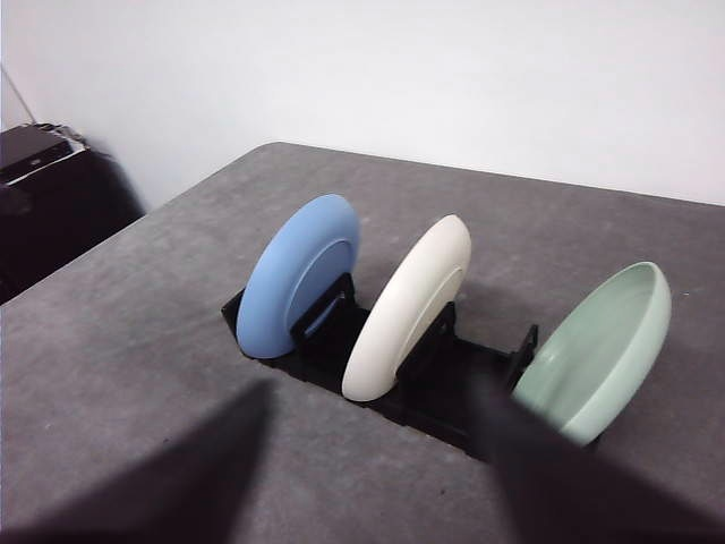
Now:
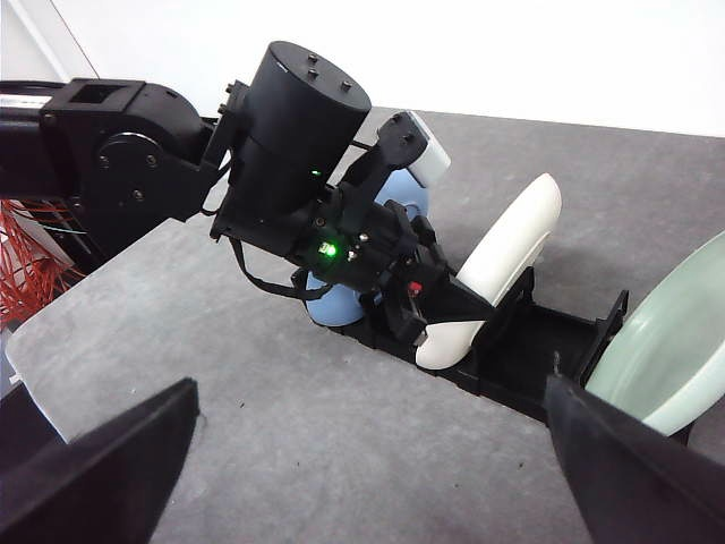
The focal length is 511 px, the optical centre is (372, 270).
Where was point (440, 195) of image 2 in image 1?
[371, 233]
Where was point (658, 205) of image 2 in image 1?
[566, 249]
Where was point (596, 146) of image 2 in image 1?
[513, 194]
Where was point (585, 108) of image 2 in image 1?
[503, 159]
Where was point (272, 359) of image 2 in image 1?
[199, 393]
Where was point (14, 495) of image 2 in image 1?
on the gripper
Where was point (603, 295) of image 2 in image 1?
[517, 330]
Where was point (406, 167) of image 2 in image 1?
moved
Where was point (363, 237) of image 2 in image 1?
moved
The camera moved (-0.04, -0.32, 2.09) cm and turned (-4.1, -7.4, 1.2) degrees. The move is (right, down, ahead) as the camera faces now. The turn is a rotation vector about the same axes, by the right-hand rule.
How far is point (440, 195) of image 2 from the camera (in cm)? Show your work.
Same point in image 1: (371, 233)
Lens distortion: small
Without the rotation = (371, 233) rotated by (4.1, 7.4, -1.2) degrees = (436, 195)
Disparity in x = 436 - 440 = -4 px, too small to triangulate
Depth ≈ 75.4 cm
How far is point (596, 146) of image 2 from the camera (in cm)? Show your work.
Same point in image 1: (513, 194)
Lens distortion: small
Without the rotation = (513, 194) rotated by (4.1, 7.4, -1.2) degrees = (588, 148)
Disparity in x = 588 - 596 = -8 px, too small to triangulate
Depth ≈ 72.8 cm
